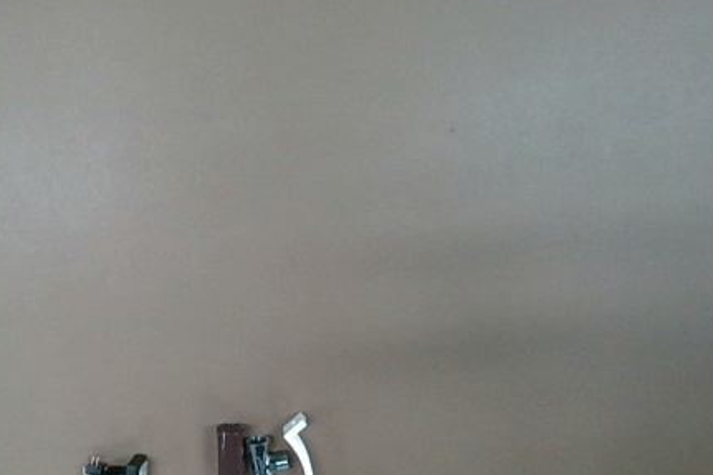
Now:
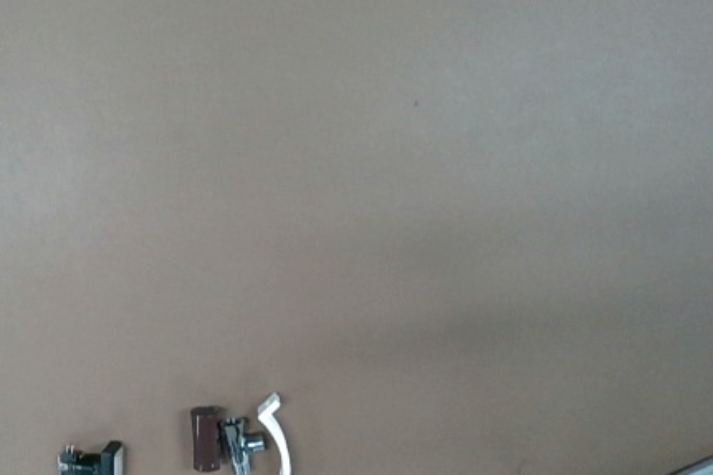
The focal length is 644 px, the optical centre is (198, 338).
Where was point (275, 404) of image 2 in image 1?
[301, 424]
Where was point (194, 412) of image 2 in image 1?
[220, 429]
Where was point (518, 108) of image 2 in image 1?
[554, 137]
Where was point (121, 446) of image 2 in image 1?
[146, 459]
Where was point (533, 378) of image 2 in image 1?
[561, 406]
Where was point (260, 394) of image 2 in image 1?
[286, 413]
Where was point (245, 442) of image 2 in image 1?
[270, 460]
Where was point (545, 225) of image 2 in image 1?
[577, 255]
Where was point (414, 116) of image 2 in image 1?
[450, 142]
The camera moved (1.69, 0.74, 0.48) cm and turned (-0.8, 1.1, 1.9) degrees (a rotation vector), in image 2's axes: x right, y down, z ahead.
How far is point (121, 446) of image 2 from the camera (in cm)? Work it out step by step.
In image 1: (146, 459)
Lens distortion: small
Corrected for the turn = (146, 459) rotated by (0.8, -1.1, -1.9) degrees = (138, 452)
Disparity in x = 138 - 121 = 17 px
Pixels from centre = 138 - 198 = -60 px
Depth = (focal length · move right - pixels from centre · move ahead) / disparity = (644 · 1.69 - (-60) · 0.48) / 17 = (1088.36 - (-28.8)) / 17 = 1117.16 / 17 = 65.7 cm
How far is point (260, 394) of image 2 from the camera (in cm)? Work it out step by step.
In image 1: (286, 413)
Lens distortion: small
Corrected for the turn = (286, 413) rotated by (0.8, -1.1, -1.9) degrees = (276, 401)
Disparity in x = 276 - 260 = 16 px
Pixels from centre = 276 - 198 = 78 px
Depth = (focal length · move right - pixels from centre · move ahead) / disparity = (644 · 1.69 - 78 · 0.48) / 16 = (1088.36 - 37.44) / 16 = 1050.92 / 16 = 65.7 cm
